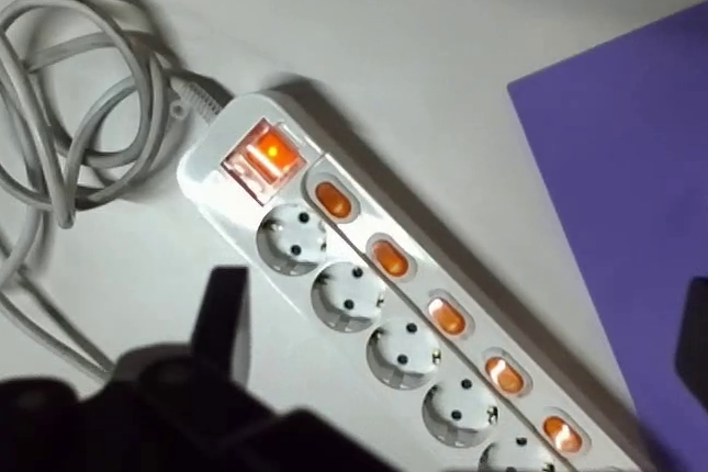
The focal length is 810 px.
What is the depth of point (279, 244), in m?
0.447
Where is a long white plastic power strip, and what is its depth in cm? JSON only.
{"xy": [463, 382], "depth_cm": 43.6}
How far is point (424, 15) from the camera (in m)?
0.430
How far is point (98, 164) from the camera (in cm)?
48.1
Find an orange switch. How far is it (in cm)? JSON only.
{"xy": [390, 258], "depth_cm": 41.5}
